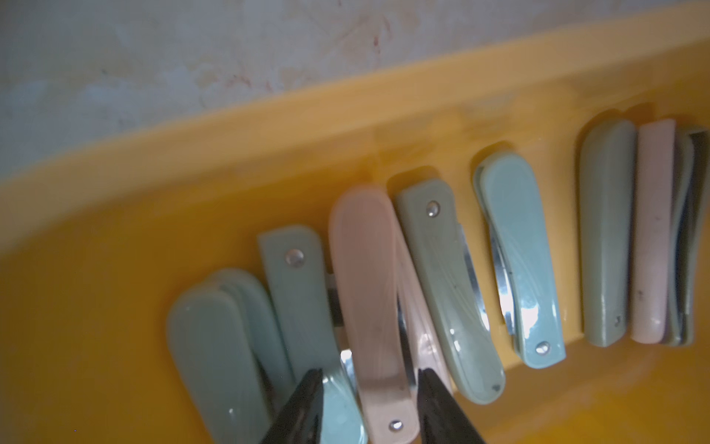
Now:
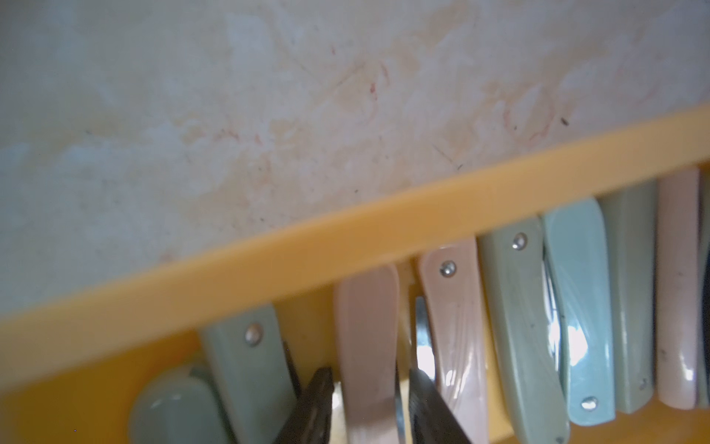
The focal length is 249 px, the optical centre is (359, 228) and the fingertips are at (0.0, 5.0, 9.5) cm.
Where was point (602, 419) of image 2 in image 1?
[554, 360]
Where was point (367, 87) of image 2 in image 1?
[370, 40]
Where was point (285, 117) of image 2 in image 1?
[294, 66]
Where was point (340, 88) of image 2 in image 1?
[345, 40]
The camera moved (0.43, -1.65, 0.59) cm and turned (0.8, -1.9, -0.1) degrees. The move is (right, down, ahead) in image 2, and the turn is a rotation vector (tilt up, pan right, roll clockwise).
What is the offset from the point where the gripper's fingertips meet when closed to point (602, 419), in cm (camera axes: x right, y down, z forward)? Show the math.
In image 1: (554, 360)
Lens distortion: small
Without the rotation = (554, 360) rotated by (-0.8, 1.9, 0.1) degrees = (569, 369)
Shift in y = 369 - 419 = -50 px
Pixels from centre = 369 - 228 = 141 px
Depth = (focal length × move down - pixels from centre × move ahead) / shift = (249 × (-1.65) - 141 × 0.59) / (-50) = (-410.85 - 83.19) / (-50) = -494.04 / (-50) = 9.9 cm
Right of the camera ≈ 9.8 cm
Down from the camera ≈ 7.1 cm
Offset = (right, down, depth) - fingertips = (9.8, 7.1, 9.9) - (0.0, 5.0, 9.5) = (9.8, 2.1, 0.4) cm
Between the fingers? no
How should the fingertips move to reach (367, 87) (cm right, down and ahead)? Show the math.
In image 1: (370, 40)
Lens distortion: small
Without the rotation = (370, 40) rotated by (-0.8, 1.9, 0.1) degrees = (378, 45)
Shift in y = 45 - 87 = -42 px
Pixels from centre = 45 - 228 = -183 px
Depth = (focal length × move down - pixels from centre × move ahead) / shift = (249 × (-1.65) - (-183) × 0.59) / (-42) = (-410.85 - (-107.97)) / (-42) = -302.88 / (-42) = 7.2 cm
Right of the camera ≈ 0.2 cm
Down from the camera ≈ -3.8 cm
Offset = (right, down, depth) - fingertips = (0.2, -3.8, 7.2) - (0.0, 5.0, 9.5) = (0.2, -8.8, -2.3) cm
Between the fingers? no
